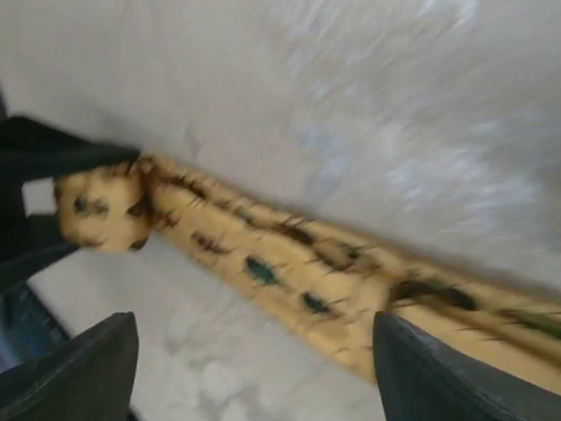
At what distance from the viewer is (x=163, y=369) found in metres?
0.39

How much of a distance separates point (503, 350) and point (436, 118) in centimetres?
7.5

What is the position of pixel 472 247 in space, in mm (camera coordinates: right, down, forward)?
(62, 12, 184)

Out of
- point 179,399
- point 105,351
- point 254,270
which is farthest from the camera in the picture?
point 179,399

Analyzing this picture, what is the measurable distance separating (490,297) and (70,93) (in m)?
0.30

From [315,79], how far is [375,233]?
0.06m

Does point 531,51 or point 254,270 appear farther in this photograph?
point 254,270

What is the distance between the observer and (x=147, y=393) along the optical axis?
16.58 inches

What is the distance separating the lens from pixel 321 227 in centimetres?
22.9

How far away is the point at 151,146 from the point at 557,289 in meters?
0.22

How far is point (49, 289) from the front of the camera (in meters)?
0.53

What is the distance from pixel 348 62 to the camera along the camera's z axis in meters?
0.20

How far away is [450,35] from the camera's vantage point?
0.548 feet

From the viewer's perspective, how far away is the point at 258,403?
0.31 m

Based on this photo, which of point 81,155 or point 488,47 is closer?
point 488,47

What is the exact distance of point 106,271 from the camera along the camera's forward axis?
412mm

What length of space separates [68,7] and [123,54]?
0.218 ft

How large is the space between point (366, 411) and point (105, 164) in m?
0.18

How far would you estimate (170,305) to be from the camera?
35.2 centimetres

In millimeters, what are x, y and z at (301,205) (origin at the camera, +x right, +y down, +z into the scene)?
(8, -2, 237)

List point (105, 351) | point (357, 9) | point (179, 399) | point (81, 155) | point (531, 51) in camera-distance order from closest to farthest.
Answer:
point (105, 351), point (531, 51), point (357, 9), point (81, 155), point (179, 399)

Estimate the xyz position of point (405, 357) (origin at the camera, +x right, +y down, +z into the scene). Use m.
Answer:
(0.025, 0.030, 0.116)

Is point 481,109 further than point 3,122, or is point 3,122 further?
point 3,122
